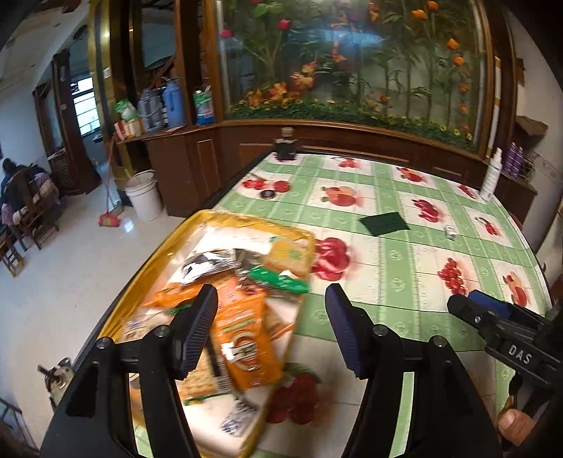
[request] Compared with the yellow tray at x=225, y=218, is the green packet at x=282, y=280 farther from the camera?
1: No 2: Yes
[reply] 1: No
[request] What depth does the camera see the point at x=92, y=274 at?
1: 737 millimetres 2: 1259 millimetres
[reply] 2: 1259 millimetres
[request] Is the small round lid at x=268, y=194 more distant from the camera than 260 millimetres?
1: No 2: Yes
[reply] 2: Yes
[request] From where this photo was taken, how far away is the point at x=127, y=261?
1: 1370 millimetres 2: 718 millimetres
[reply] 1: 1370 millimetres
[request] The point at x=444, y=154 or the orange packet at x=243, y=338, farther from camera?
1: the orange packet at x=243, y=338 2: the point at x=444, y=154
[reply] 2: the point at x=444, y=154
[request] Compute the depth of the point at x=283, y=245 in camera coordinates.
1: 196 millimetres 2: 388 millimetres 3: 275 millimetres
[reply] 3: 275 millimetres
[request] Work out how far the point at x=361, y=283 is from the camera's viewpoint.
1: 264 millimetres 2: 1517 millimetres 3: 847 millimetres 4: 473 millimetres
[reply] 1: 264 millimetres
[request] Let me know the depth of the point at x=254, y=322.
1: 112 millimetres 2: 511 millimetres 3: 186 millimetres 4: 308 millimetres
[reply] 3: 186 millimetres
